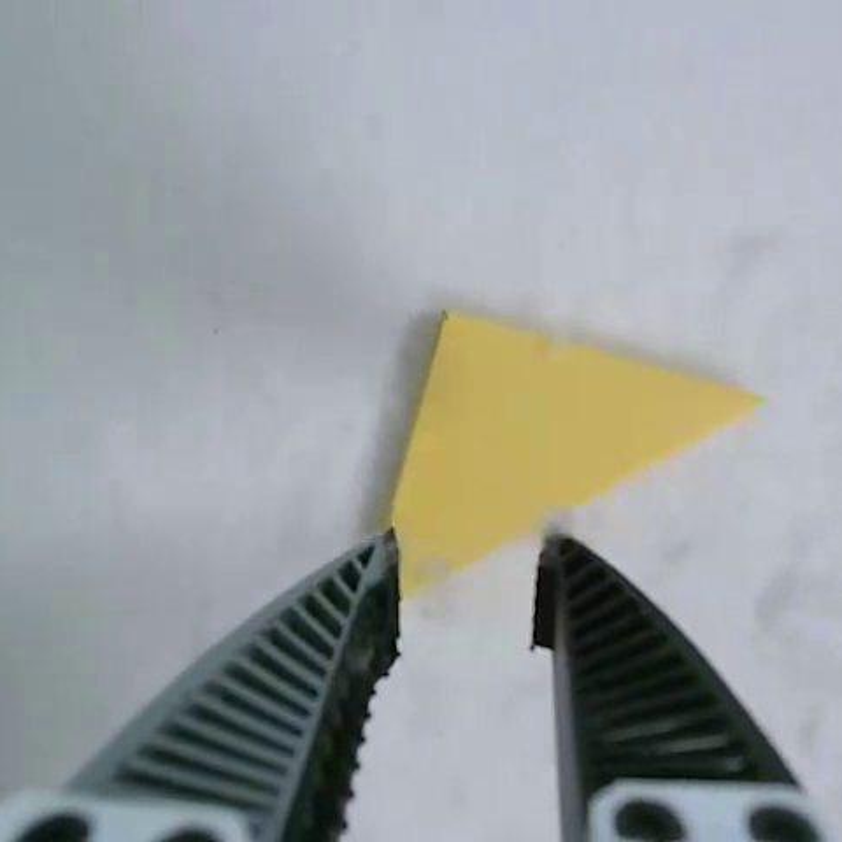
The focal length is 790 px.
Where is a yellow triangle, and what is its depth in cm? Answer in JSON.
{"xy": [534, 421], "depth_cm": 17.4}
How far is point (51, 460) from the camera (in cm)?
17.7
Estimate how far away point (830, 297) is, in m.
0.169
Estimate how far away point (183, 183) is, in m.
0.169
